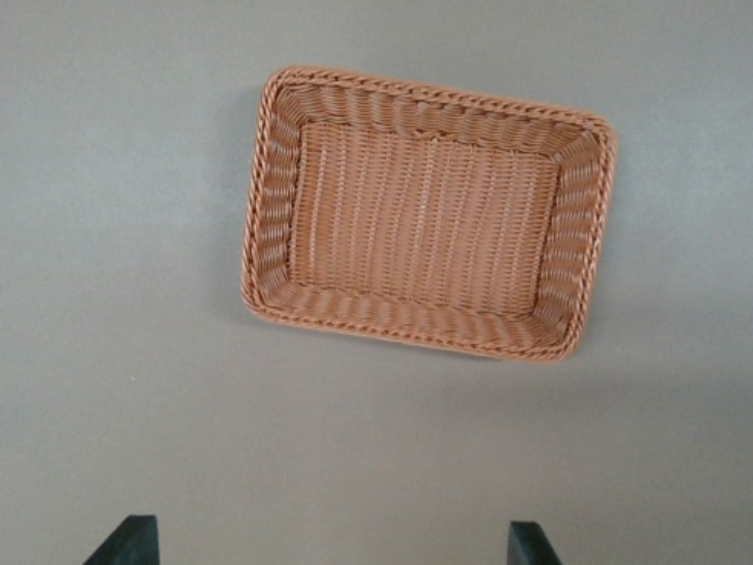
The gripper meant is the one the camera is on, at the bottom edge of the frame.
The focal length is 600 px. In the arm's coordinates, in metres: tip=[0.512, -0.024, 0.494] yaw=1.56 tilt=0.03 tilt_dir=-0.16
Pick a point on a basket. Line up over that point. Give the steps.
Basket: pixel (422, 214)
Going straight down, the gripper lands at: (363, 340)
Error right in the picture ≈ 0.059 m
Error up in the picture ≈ 0.122 m
Picture right, in the arm's axes = (cos(yaw), sin(yaw)) = (cos(1.56), sin(1.56)) = (0.011, 1.000)
Picture up, in the arm's axes = (-sin(yaw), cos(yaw)) = (-1.000, 0.011)
Move = error right · picture right + error up · picture up = 0.059 · (0.011, 1.000) + 0.122 · (-1.000, 0.011) = (-0.121, 0.060) m
Target = tip + move = (0.512, -0.024) + (-0.121, 0.060) = (0.391, 0.036) m
Distance to move = √((-0.121)² + 0.060²) = 0.135 m
Lined up before the move (within 0.02 m)? 0.135 ≥ 0.02, so no
